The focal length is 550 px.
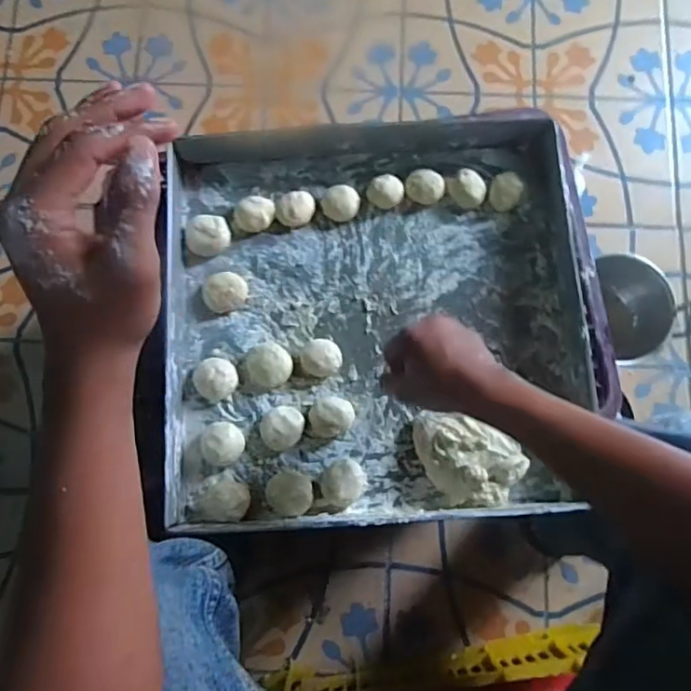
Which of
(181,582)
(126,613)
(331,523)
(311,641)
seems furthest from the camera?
(311,641)

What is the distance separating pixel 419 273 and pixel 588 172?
523mm

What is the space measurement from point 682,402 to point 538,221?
466 millimetres

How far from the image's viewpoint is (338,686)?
2.564ft

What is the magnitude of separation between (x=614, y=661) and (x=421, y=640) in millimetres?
472

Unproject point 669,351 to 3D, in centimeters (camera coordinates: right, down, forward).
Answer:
(54.2, 1.0, 91.5)

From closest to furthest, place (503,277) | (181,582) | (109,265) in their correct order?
(109,265) → (181,582) → (503,277)

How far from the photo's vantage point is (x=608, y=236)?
37.78 inches

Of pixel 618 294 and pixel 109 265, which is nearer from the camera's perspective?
pixel 109 265

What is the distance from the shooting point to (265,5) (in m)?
1.089

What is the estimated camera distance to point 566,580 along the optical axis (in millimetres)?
847

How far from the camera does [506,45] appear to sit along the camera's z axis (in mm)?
1033

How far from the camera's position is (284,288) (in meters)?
0.657

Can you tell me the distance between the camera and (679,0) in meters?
1.056

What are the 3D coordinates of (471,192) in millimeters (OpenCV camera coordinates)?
(152, -184, 656)

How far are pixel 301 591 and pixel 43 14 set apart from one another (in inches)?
45.20

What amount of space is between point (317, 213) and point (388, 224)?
89 mm

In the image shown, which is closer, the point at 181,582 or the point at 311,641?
the point at 181,582

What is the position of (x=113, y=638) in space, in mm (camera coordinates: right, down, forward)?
(-128, 162, 302)

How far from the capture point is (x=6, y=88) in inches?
39.46

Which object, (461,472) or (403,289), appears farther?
(403,289)

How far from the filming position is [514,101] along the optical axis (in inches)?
39.45

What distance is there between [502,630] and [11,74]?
1284 millimetres
